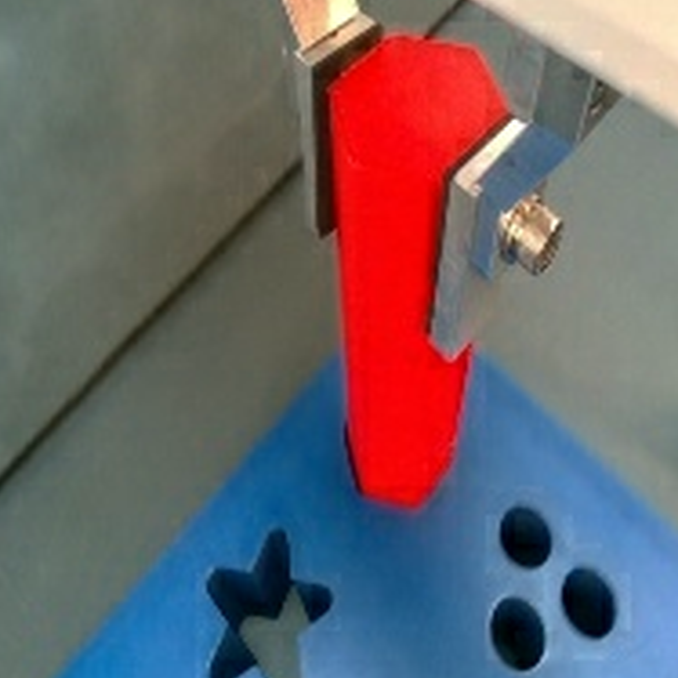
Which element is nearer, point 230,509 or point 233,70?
point 230,509

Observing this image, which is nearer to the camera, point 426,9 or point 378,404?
point 378,404

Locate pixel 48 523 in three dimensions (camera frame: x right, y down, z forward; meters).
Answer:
(-0.143, 0.069, 0.280)

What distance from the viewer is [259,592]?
0.725 feet

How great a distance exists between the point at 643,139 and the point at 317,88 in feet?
1.010

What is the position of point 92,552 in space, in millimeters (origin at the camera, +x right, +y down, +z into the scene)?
(-118, 77, 271)

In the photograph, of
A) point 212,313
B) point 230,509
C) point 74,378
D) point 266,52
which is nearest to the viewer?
point 230,509

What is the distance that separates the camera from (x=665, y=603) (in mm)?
183

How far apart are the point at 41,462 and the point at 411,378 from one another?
22.8cm

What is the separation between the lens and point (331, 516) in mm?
215

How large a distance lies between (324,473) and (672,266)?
22.2 cm

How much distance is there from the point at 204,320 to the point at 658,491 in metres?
0.243

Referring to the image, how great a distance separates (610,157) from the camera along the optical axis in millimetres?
352

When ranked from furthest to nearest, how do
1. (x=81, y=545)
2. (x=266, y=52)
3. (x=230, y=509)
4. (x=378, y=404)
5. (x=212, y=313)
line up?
(x=266, y=52)
(x=212, y=313)
(x=81, y=545)
(x=230, y=509)
(x=378, y=404)

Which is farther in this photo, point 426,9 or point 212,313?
point 426,9

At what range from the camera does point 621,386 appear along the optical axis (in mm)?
281

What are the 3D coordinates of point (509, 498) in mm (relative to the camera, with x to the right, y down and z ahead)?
(64, 45, 211)

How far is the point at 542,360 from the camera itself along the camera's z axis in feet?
0.959

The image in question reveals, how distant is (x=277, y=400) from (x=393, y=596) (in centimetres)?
12.2

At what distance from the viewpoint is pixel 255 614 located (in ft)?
0.781

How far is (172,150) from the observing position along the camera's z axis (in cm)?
32.9

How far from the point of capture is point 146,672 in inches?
7.77

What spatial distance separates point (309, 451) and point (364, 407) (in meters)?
0.064
